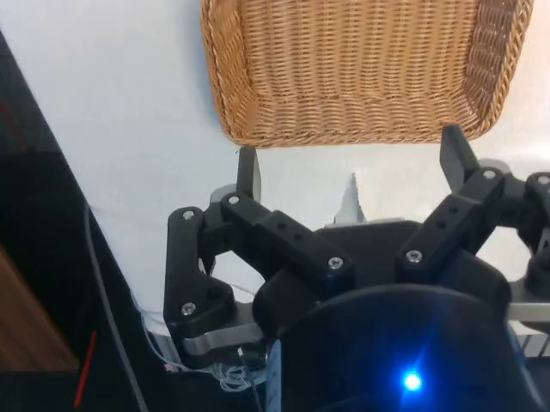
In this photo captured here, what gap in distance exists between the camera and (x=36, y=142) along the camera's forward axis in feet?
4.468

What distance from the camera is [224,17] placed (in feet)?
1.638

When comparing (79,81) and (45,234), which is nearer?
(79,81)

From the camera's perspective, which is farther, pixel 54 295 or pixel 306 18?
pixel 54 295

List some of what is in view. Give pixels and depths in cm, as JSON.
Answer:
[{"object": "basket", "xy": [361, 69], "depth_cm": 56.9}]

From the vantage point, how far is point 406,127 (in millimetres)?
582

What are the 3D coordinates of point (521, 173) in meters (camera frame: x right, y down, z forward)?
(0.318, -0.054, 0.685)

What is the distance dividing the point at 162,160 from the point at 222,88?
0.612ft

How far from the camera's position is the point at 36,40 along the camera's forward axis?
563 mm

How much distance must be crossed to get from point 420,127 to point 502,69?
10.1 cm

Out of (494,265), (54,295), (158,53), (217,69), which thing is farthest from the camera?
(54,295)

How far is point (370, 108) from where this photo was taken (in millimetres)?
591

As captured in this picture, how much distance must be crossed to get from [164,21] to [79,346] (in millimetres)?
859

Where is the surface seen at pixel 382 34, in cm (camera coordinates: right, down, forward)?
(10.9, -18.6, 54.0)

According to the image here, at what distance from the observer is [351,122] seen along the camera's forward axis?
58.7 centimetres

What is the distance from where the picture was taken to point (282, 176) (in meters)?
0.693

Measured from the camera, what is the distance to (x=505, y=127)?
24.98 inches

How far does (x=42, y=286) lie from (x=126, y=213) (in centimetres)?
59.9
